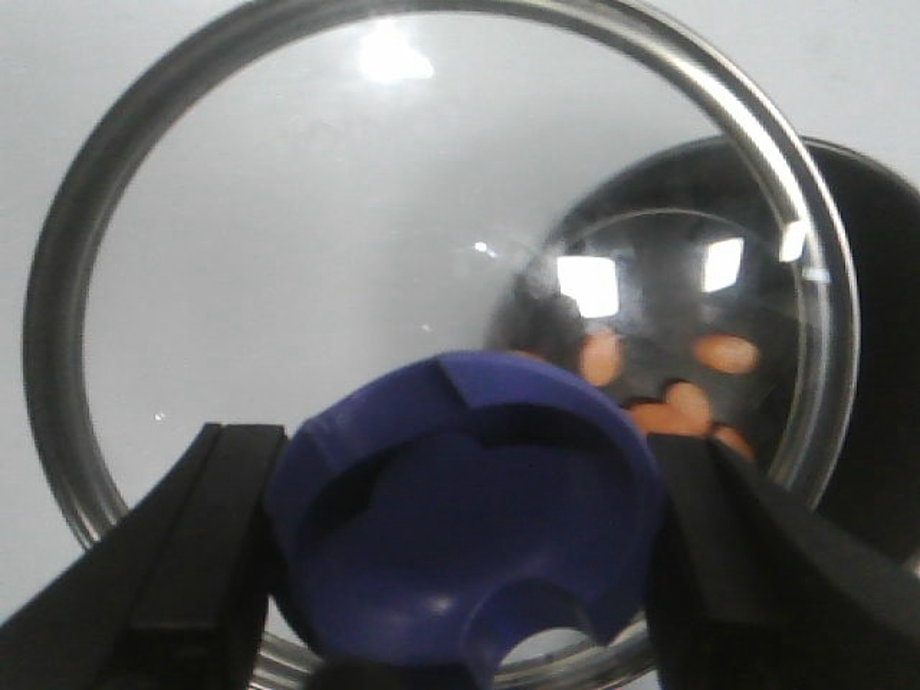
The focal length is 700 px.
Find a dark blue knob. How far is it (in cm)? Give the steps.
Location: (467, 509)
Edges: (281, 586), (649, 453)
Size in the image = √((649 − 281)² + (586 − 453)²) = 391 px
Real size ≈ 5.1 cm
Depth = focal length × real size / size in the image = 700 × 5.1 / 391 = 9.1 cm
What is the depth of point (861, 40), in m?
0.31
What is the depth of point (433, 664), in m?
0.09
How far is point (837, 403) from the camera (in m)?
0.17
